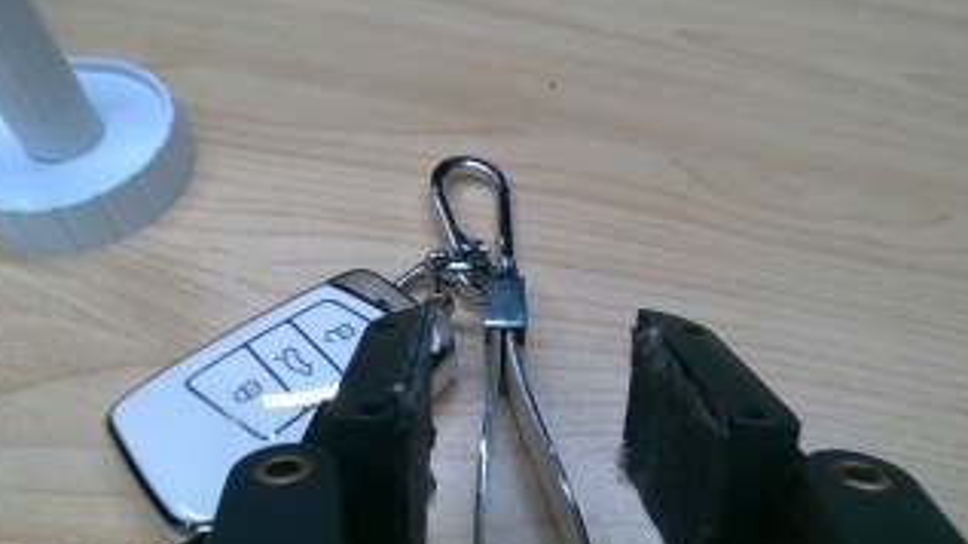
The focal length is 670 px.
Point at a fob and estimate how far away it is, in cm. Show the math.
Location: (224, 408)
Opposite edges: (145, 483), (365, 270)
Size in pixels = sqrt((365 - 145)**2 + (483 - 270)**2) = 306 px
True size ~ 6.3 cm
Depth = focal length * true size / size in pixels = 670 * 6.3 / 306 = 13.8 cm
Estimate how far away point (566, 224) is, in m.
0.178
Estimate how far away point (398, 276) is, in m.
0.167
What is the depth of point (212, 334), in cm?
15.7
